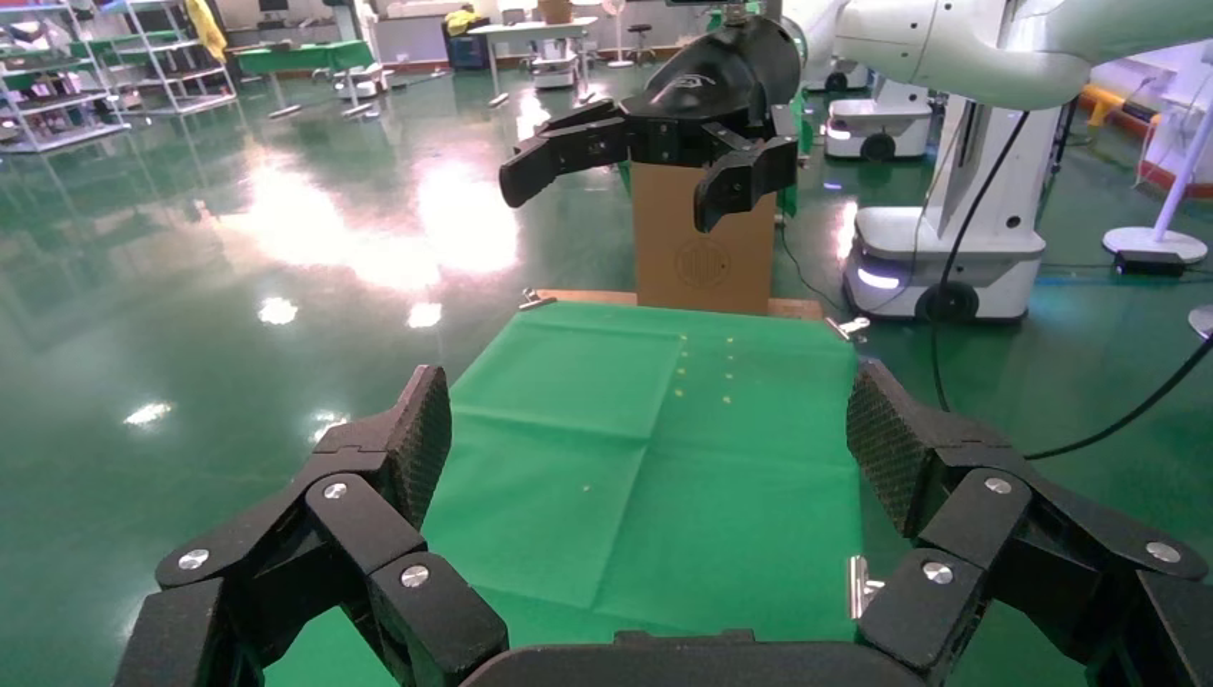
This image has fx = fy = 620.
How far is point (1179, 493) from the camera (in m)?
1.543
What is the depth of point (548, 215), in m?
3.690
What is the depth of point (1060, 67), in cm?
53.4
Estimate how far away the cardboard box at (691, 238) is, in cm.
177.5
